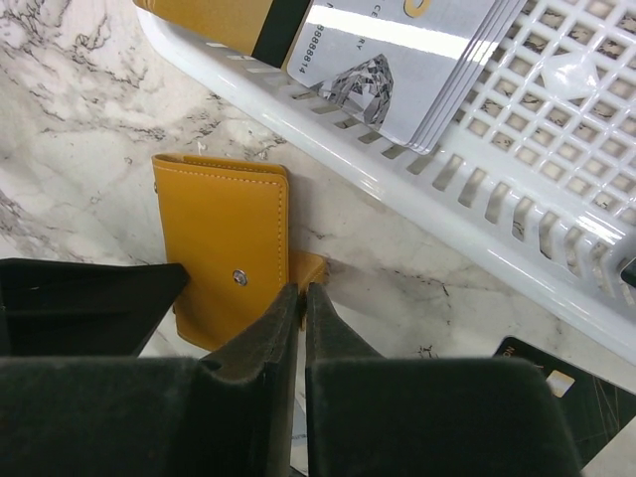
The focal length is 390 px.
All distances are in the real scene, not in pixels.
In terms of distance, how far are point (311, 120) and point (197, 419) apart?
0.101m

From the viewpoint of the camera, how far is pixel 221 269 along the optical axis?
189 mm

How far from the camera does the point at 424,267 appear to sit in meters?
0.165

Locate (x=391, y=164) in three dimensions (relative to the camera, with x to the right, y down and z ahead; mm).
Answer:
(22, -24, 122)

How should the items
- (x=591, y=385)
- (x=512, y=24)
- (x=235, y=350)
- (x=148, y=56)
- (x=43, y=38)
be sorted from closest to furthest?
(x=235, y=350) → (x=512, y=24) → (x=591, y=385) → (x=148, y=56) → (x=43, y=38)

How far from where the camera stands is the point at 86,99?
0.695 feet

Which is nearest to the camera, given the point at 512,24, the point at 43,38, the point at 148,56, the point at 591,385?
the point at 512,24

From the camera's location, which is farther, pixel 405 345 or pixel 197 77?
pixel 405 345

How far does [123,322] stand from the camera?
169mm

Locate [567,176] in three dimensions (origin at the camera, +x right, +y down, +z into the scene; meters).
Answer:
(0.083, -0.022, 0.130)

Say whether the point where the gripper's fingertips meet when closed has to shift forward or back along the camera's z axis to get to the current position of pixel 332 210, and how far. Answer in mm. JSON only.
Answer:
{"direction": "forward", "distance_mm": 24}

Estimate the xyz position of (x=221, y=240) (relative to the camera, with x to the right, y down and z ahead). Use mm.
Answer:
(-46, 0, 182)

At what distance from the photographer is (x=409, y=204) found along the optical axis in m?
0.114

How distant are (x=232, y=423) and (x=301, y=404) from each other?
0.42 inches

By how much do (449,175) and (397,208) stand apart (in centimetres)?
3.4

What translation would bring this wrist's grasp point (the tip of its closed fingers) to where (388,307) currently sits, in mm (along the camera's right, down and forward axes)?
(37, 11, 29)

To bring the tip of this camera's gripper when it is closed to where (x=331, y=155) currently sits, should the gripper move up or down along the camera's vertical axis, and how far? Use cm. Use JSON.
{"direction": "up", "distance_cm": 4.6}

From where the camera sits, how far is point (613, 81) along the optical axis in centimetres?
11.6

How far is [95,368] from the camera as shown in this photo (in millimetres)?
34

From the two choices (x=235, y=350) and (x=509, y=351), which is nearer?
(x=235, y=350)

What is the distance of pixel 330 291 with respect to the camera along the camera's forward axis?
188 millimetres

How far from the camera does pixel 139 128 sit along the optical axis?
0.666 feet

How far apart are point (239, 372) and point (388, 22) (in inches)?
4.59

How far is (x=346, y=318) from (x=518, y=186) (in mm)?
96

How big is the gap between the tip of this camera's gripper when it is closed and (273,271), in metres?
0.030

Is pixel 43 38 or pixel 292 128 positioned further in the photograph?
pixel 43 38

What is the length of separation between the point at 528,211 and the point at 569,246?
1.8 cm
